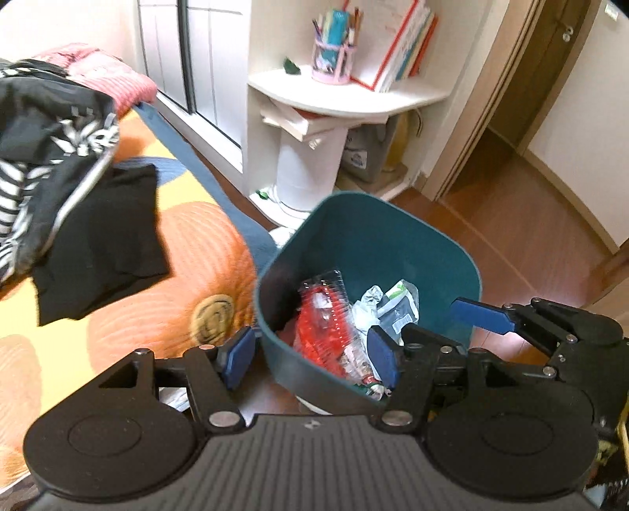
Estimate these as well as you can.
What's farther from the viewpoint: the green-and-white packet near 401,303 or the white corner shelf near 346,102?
the white corner shelf
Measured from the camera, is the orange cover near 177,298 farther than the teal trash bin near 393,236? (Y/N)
N
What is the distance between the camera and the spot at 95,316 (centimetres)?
around 27.7 cm
